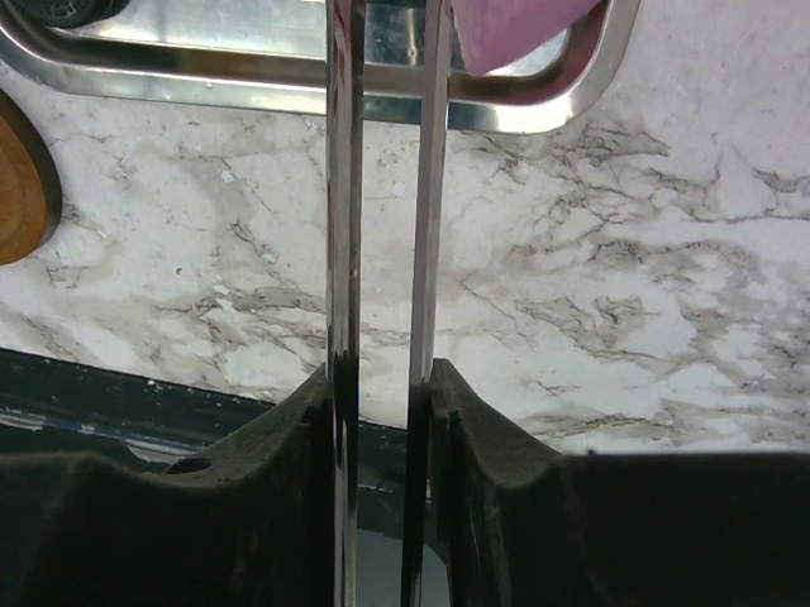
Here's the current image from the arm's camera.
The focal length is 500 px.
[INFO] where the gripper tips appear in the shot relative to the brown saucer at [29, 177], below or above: Below
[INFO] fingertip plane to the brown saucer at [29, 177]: 117 mm
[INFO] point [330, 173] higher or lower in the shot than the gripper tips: Higher
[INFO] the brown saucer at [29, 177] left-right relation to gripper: Left
